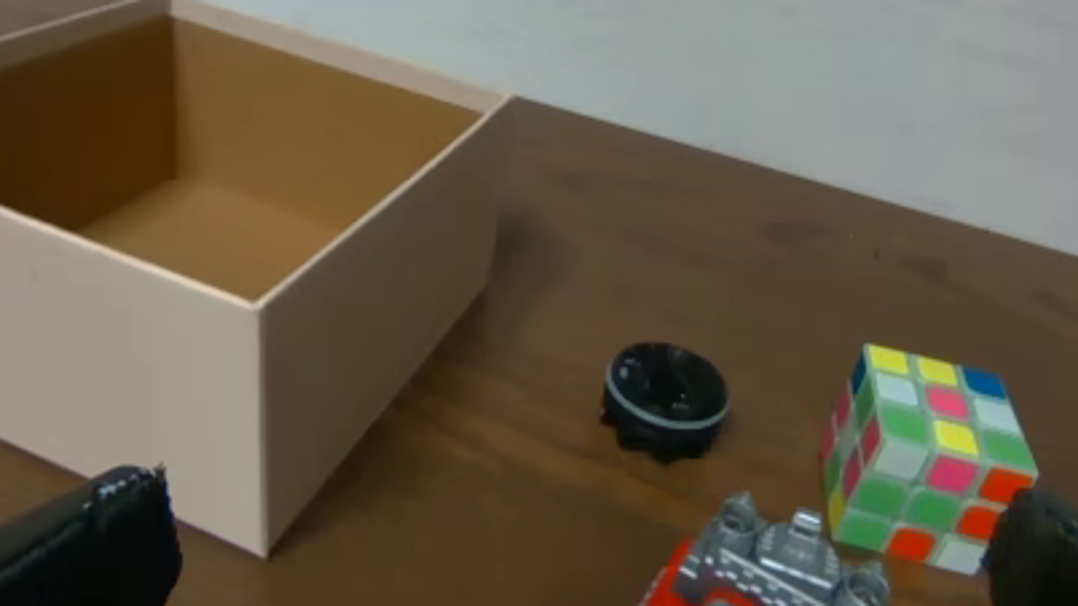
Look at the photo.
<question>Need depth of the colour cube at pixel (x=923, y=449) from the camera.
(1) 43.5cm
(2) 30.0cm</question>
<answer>2</answer>
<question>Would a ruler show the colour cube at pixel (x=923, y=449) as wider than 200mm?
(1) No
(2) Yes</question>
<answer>1</answer>
